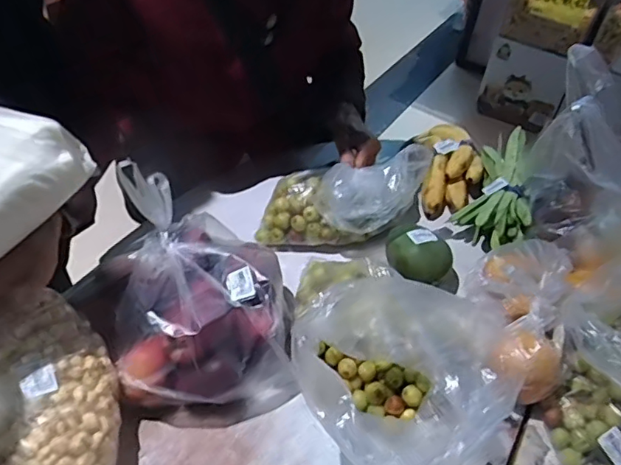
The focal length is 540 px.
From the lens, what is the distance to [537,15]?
2.17m

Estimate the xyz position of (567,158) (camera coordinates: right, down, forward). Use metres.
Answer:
(0.360, -0.104, 0.732)

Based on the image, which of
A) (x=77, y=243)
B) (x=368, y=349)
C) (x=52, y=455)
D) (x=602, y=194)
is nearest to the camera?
(x=52, y=455)

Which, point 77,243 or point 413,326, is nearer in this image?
point 413,326

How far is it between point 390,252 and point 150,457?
0.41 meters

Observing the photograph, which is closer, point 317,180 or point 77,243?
point 317,180

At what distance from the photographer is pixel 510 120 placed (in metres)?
2.75

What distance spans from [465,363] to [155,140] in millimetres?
567

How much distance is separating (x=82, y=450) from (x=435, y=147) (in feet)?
2.38

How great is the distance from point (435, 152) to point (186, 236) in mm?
480

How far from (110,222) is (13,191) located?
61.5 centimetres

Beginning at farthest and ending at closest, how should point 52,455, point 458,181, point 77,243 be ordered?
point 77,243, point 458,181, point 52,455

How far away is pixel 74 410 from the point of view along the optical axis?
55.9cm

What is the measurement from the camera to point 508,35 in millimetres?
2318

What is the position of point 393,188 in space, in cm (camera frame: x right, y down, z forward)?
(11.9, -6.3, 76.2)

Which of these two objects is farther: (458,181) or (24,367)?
(458,181)

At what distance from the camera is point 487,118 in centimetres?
273.6

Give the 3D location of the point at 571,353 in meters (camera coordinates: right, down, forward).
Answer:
(0.329, 0.152, 0.659)

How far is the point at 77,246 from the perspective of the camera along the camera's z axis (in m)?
1.08

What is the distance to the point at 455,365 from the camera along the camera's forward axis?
0.60m

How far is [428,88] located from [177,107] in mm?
2189

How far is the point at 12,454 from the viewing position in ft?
1.72

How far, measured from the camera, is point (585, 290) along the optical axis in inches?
27.32
